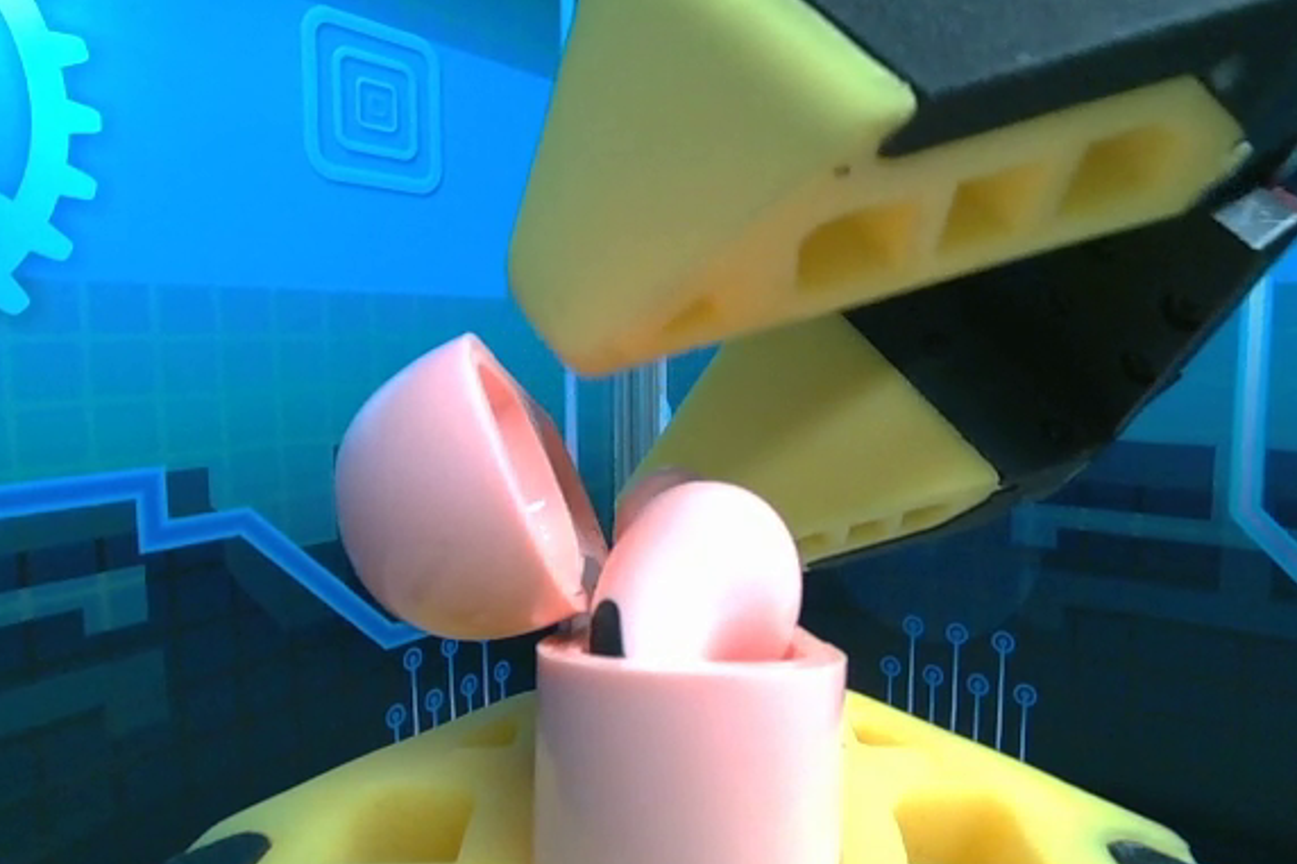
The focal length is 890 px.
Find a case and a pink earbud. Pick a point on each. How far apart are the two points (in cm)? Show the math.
Case: pixel (681, 783), depth ≈ 5.1 cm
Pink earbud: pixel (704, 563), depth ≈ 6.2 cm
Offset across the image ≈ 1.1 cm
Depth offset = 6.2 - 5.1 = 1.1 cm
Straight-line distance = sqrt(offset across the image^2 + depth offset^2) = sqrt(1.1^2 + 1.1^2) = 1.6 cm
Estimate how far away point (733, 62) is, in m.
0.067
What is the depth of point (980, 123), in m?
0.064
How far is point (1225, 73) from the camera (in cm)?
6.7
